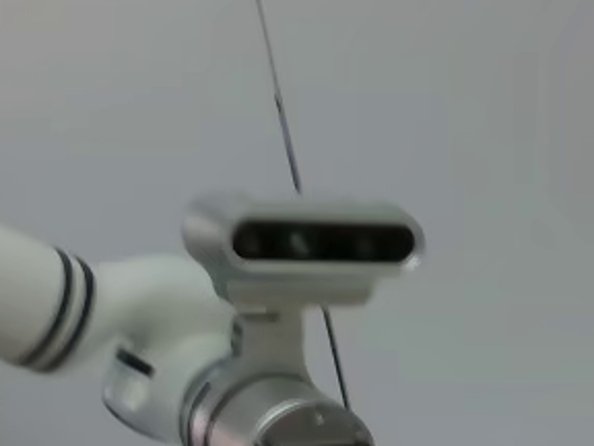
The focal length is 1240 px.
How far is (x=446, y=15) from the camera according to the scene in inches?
33.50

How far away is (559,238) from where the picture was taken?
87.9 cm

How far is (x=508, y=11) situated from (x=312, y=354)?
0.271 m

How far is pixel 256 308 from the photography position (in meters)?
0.523

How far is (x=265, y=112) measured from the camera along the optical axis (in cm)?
84.9

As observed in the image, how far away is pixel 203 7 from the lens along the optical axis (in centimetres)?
83.5

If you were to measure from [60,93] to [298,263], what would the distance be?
38.4 cm

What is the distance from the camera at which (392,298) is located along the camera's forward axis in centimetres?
87.3

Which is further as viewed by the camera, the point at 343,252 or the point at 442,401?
the point at 442,401

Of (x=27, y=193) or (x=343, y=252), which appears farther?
(x=27, y=193)

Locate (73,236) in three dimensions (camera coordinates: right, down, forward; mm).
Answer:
(-150, 9, 847)

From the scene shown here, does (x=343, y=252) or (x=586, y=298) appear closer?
(x=343, y=252)

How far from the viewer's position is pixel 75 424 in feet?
2.814

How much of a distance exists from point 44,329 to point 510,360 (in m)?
0.447

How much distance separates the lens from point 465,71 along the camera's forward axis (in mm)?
857

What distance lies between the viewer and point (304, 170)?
858 millimetres

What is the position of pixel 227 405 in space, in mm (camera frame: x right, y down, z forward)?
(-29, 76, 516)

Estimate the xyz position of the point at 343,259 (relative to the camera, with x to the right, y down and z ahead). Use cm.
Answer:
(1.9, 1.5, 50.5)

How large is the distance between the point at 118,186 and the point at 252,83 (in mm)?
114

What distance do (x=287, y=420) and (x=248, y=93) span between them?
1.284 feet
